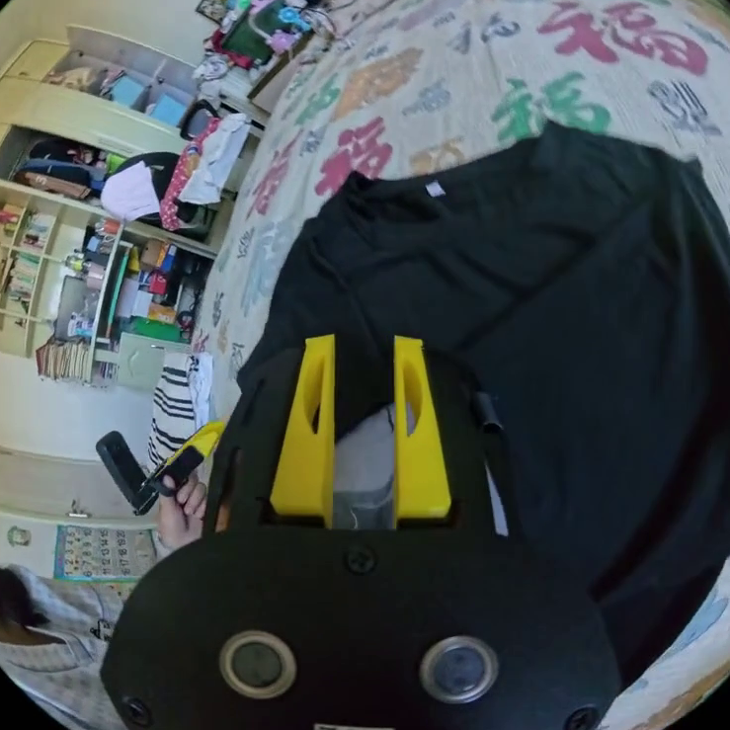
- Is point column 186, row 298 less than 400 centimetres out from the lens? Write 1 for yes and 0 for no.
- 1
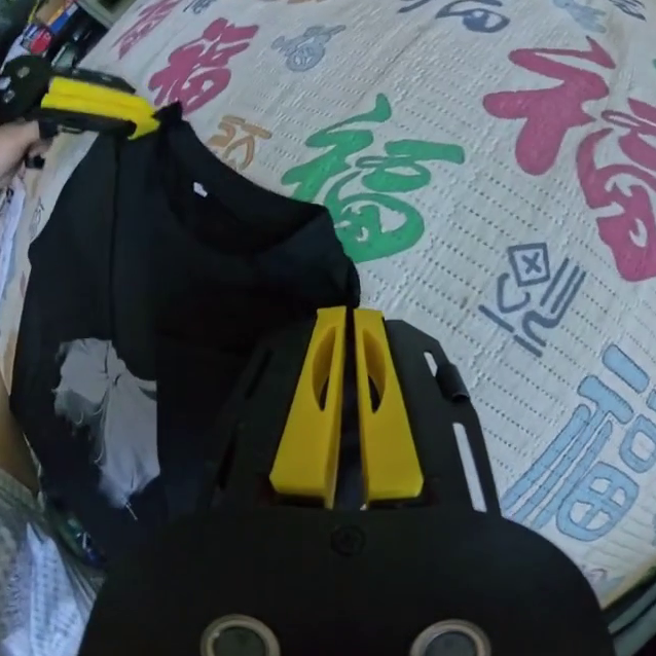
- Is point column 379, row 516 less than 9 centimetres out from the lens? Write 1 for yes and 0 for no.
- 1
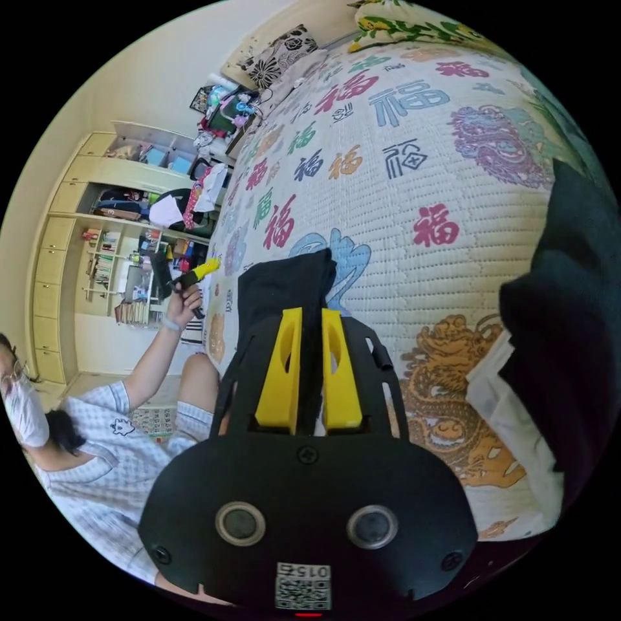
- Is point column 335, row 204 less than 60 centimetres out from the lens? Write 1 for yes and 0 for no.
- 1
